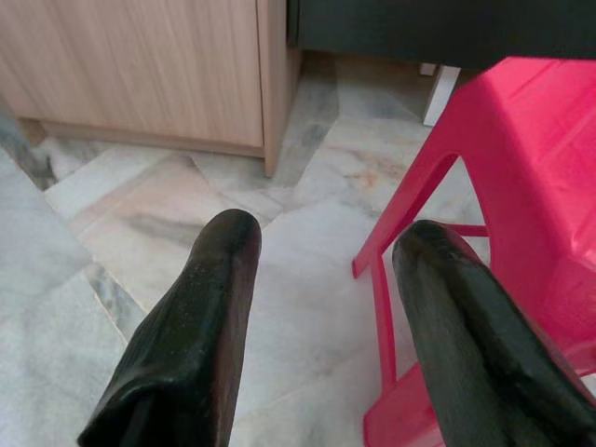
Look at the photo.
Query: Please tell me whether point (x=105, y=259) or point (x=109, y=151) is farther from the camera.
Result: Point (x=109, y=151)
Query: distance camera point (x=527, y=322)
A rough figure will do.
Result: 64 millimetres
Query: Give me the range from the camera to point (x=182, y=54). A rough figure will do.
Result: 641 millimetres
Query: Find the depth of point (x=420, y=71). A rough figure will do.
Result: 1151 millimetres
